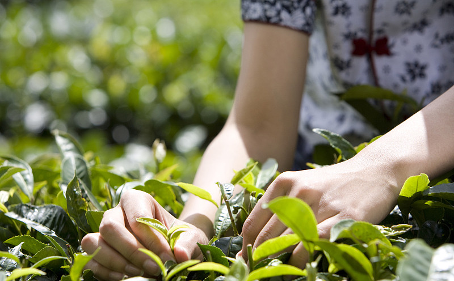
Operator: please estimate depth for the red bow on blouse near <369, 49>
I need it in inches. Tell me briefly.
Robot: Maybe 31.3 in.
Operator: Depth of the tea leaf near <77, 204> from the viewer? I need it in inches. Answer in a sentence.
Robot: The tea leaf near <77, 204> sits about 23.2 in away.
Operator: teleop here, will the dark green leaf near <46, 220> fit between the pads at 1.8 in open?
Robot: Yes.
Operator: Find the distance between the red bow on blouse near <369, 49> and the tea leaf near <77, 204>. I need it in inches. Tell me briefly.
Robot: About 15.6 in apart.
